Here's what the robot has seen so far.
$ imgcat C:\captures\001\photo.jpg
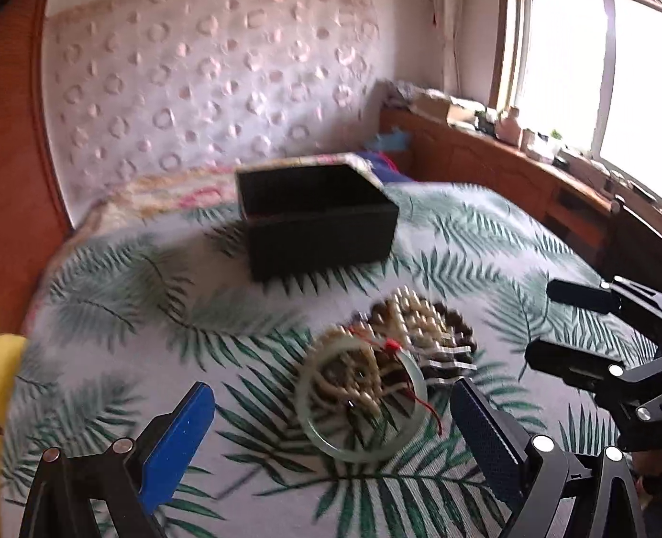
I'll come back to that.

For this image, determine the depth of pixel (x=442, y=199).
The depth is 41.2 cm.
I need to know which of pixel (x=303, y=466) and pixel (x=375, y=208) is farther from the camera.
That would be pixel (x=375, y=208).
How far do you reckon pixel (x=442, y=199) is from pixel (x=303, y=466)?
Roughly 39.7 cm.
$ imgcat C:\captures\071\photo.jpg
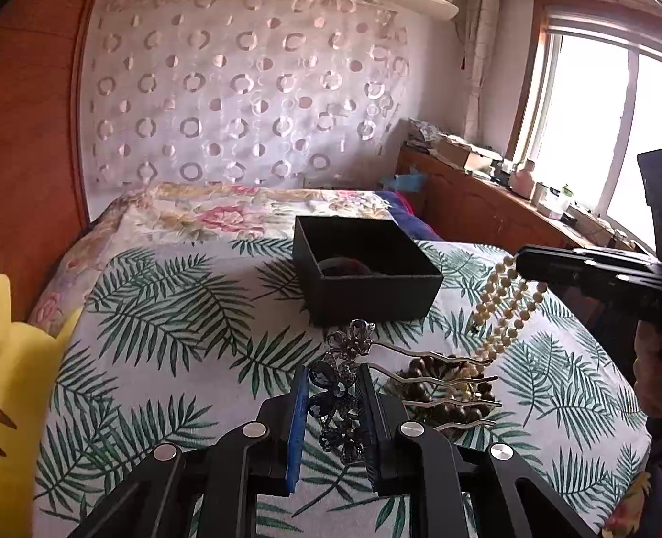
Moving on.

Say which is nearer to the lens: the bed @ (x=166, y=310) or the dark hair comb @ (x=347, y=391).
That would be the dark hair comb.
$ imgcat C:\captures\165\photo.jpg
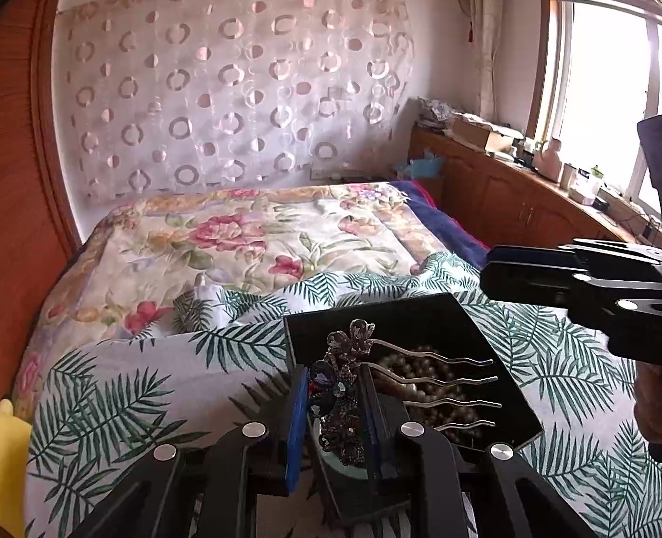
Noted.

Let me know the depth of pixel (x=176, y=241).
About 88.4 cm.
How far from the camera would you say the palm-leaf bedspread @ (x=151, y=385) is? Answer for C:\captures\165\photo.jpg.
18.7 cm.
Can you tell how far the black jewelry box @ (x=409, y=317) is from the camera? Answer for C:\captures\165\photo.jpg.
I'd say 20.5 cm.
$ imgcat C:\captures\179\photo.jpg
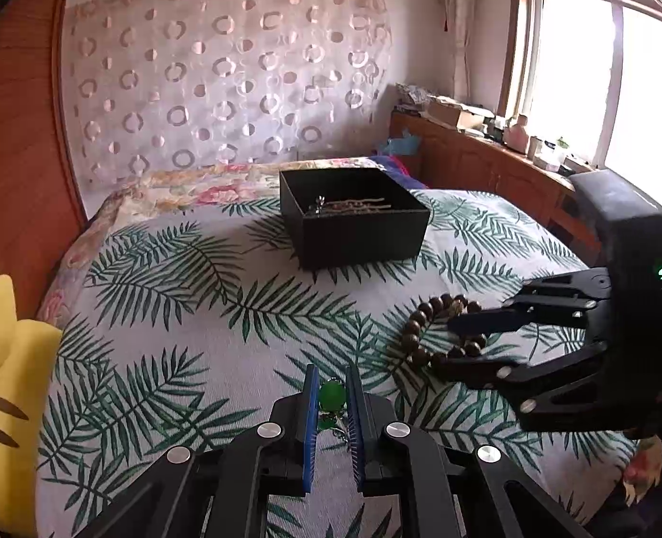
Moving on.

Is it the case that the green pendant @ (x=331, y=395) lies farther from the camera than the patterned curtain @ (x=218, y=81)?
no
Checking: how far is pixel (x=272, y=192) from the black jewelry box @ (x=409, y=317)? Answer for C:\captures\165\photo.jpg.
Looks like 114.7 cm.
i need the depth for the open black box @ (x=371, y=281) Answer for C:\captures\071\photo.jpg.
Depth: 25.3 cm.
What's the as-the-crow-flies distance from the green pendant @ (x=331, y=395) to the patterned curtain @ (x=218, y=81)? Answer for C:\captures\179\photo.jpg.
Looks like 210.5 cm.
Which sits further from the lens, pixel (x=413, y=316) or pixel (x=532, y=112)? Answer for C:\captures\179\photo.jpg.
Pixel (x=532, y=112) is further away.
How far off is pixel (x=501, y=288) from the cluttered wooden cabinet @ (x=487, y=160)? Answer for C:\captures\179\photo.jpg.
My estimate is 147.5 cm.
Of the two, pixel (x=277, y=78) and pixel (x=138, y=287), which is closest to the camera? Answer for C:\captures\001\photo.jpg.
Pixel (x=138, y=287), it seems.
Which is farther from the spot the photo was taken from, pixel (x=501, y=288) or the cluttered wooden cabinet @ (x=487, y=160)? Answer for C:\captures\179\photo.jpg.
Probably the cluttered wooden cabinet @ (x=487, y=160).
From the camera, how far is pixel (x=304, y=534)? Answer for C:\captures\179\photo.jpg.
Around 10.4 cm.
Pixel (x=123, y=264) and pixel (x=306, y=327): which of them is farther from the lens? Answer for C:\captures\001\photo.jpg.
That would be pixel (x=123, y=264).
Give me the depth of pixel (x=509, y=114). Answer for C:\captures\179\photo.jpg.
157.2 cm, roughly.
